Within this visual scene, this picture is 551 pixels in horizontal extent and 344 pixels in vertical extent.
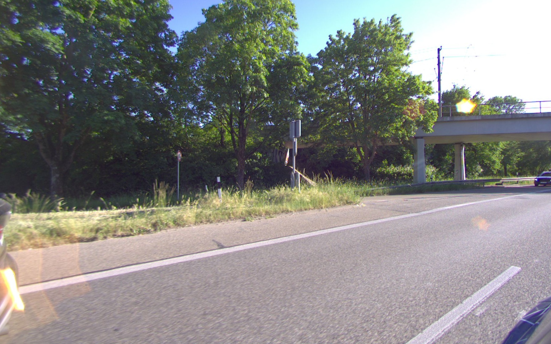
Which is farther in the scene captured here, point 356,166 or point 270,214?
point 356,166

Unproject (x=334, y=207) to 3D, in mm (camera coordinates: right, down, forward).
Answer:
(2135, 1213, 11224)

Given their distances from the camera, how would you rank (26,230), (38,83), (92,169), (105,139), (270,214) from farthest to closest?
(92,169)
(105,139)
(38,83)
(270,214)
(26,230)

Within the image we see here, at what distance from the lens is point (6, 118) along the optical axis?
48.2 ft

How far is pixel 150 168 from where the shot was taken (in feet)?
80.1

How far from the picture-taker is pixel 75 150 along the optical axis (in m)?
24.1

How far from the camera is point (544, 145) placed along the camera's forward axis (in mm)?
60079

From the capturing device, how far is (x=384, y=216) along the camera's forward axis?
927 centimetres

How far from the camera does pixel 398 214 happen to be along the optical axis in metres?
9.69

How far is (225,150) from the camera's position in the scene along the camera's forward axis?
26.0 meters

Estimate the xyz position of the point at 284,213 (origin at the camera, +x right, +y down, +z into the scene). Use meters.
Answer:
(0.28, 1.24, 9.71)

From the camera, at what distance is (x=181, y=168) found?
23.3 meters

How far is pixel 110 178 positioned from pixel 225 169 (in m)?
8.78

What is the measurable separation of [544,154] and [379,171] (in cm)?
4335

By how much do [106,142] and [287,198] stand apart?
56.7ft

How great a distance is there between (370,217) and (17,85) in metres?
18.1

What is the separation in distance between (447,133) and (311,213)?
25.0 metres

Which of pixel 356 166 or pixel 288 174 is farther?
pixel 356 166

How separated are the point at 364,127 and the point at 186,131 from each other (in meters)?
14.3

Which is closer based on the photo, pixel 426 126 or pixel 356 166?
pixel 426 126

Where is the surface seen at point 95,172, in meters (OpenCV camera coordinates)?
(-13.65, 0.07, 23.78)

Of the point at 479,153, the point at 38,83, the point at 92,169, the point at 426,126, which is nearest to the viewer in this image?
the point at 38,83

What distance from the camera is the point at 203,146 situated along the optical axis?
2633 cm
